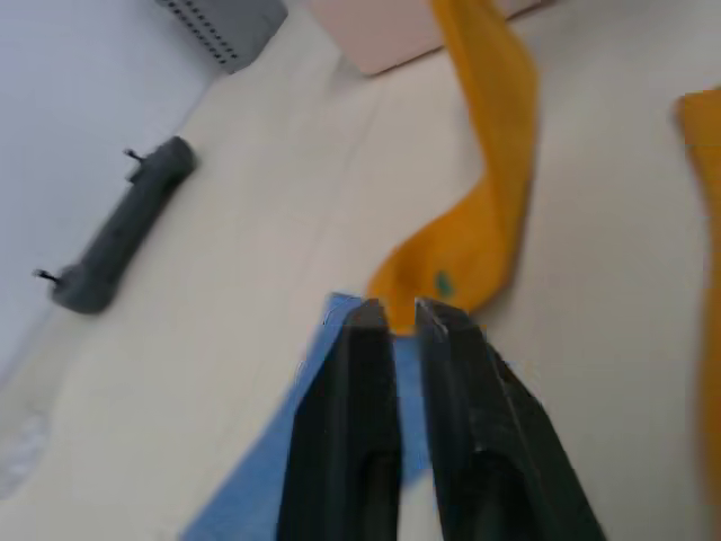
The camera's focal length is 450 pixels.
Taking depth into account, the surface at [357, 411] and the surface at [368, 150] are 27.1 cm apart.
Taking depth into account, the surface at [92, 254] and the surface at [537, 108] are 42.3 cm apart.
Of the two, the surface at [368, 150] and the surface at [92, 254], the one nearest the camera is the surface at [368, 150].
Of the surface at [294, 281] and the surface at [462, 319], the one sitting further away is the surface at [294, 281].
